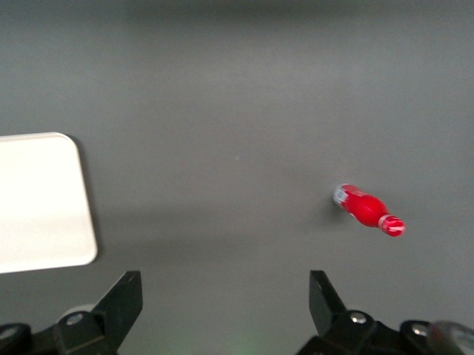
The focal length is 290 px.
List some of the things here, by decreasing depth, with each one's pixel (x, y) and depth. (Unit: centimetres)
- white tray: [46, 220]; 55.9 cm
- red bottle: [369, 210]; 45.0 cm

